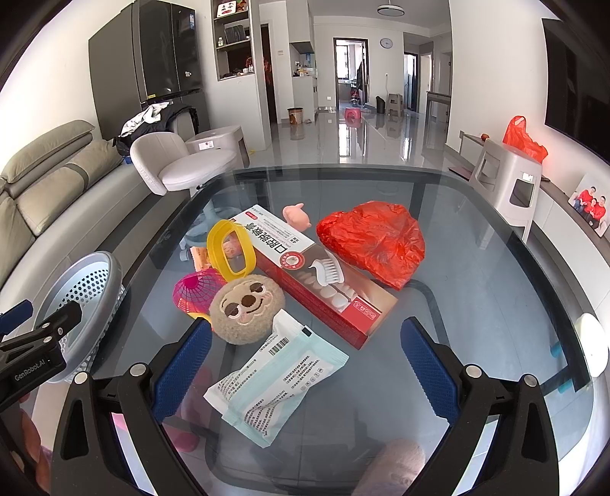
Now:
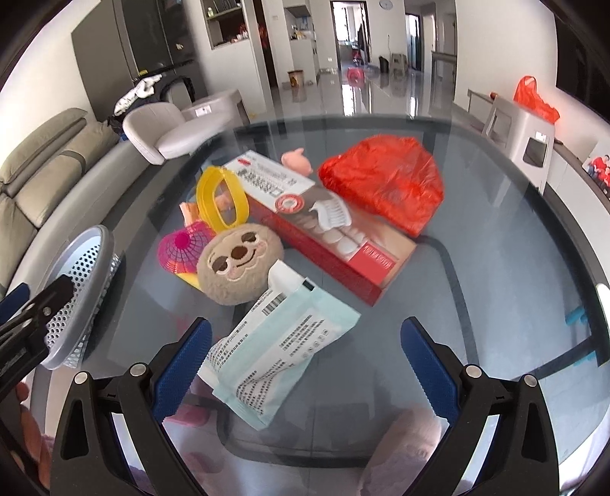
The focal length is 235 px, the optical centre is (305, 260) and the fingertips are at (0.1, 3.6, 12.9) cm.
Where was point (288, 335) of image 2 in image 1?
[290, 371]
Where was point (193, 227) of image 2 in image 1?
[202, 271]
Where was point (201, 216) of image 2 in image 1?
[210, 261]
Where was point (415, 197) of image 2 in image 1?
[399, 257]
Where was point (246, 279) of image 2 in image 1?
[255, 324]
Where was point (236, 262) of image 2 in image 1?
[246, 309]
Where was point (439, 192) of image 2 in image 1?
[421, 252]
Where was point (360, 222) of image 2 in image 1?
[352, 278]
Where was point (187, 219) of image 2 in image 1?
[197, 262]
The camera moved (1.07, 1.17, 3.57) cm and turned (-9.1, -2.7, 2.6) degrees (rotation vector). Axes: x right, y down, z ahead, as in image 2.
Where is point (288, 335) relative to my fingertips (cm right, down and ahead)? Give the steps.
In image 1: (290, 371)
Lens distortion: small
Corrected for the turn = (290, 371) rotated by (9.1, 2.7, -2.6) degrees = (306, 328)
Shift in x = 306 − 288 = 18 px
Pixels from centre = 306 − 305 = 1 px
Depth = (focal length × move right − pixels from centre × move ahead) / shift = (235 × 1.07 − 1 × 3.57) / 18 = (251.45 − 3.57) / 18 = 247.88 / 18 = 13.8 cm
Right of the camera ≈ -1.1 cm
Down from the camera ≈ 4.5 cm
Offset = (right, down, depth) − fingertips = (-1.1, 4.5, 13.8) − (0.1, 3.6, 12.9) = (-1.2, 0.9, 0.9) cm
Between the fingers? maybe
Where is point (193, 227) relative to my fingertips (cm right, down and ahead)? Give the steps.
In image 1: (202, 271)
Lens distortion: too large to triangulate
Depth ≈ 21.1 cm
Right of the camera ≈ -11.1 cm
Down from the camera ≈ -3.2 cm
Offset = (right, down, depth) − fingertips = (-11.1, -3.2, 21.1) − (0.1, 3.6, 12.9) = (-11.2, -6.8, 8.2) cm
Between the fingers? no
